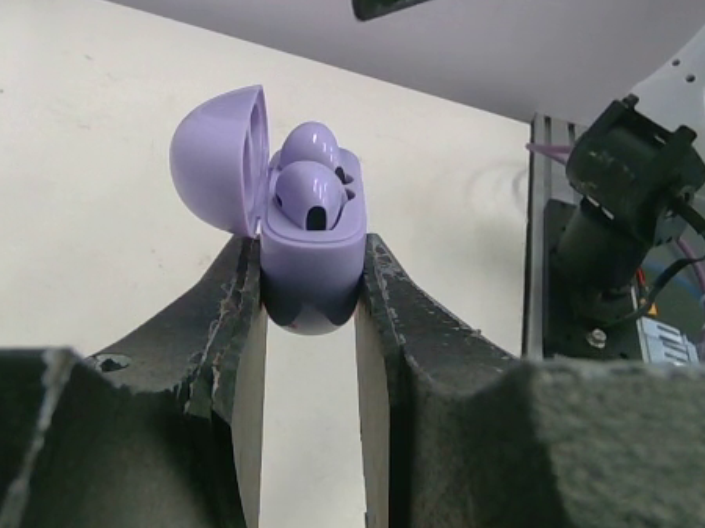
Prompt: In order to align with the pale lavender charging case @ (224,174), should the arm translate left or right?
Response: left

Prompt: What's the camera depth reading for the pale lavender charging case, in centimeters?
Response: 11 centimetres

